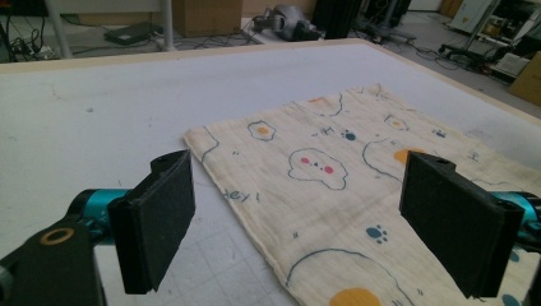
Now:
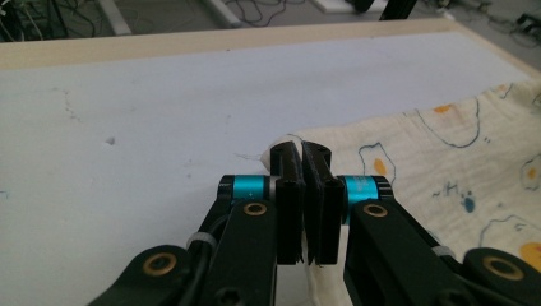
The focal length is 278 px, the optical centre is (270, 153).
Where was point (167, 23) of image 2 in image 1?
hidden
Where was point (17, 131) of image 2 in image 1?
[17, 107]
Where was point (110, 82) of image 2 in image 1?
[86, 79]
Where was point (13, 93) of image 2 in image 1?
[10, 87]
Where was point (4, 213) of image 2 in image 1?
[14, 148]
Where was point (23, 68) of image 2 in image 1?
[16, 73]
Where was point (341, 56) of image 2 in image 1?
[268, 60]
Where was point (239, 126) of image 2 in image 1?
[187, 99]
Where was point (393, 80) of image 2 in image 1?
[308, 72]
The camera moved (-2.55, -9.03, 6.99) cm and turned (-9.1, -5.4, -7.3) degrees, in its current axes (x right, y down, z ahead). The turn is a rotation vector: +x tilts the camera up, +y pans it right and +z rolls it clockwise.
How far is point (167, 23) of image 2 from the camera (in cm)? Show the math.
In image 1: hidden, so can't triangulate
Depth by eye ~ 153.3 cm
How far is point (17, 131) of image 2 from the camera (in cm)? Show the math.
In image 1: (17, 107)
Lens distortion: small
Corrected for the turn = (17, 107) rotated by (9.1, 5.4, 7.3) degrees = (61, 36)
Parallax in y = 36 - 131 = -95 px
Pixels from centre = 36 - 153 = -117 px
Depth = (focal length * move down - pixels from centre * move ahead) / parallax = (278 * (-9.03) - (-117) * 6.99) / (-95) = (-2510.34 - (-817.83)) / (-95) = -1692.51 / (-95) = 17.8 cm
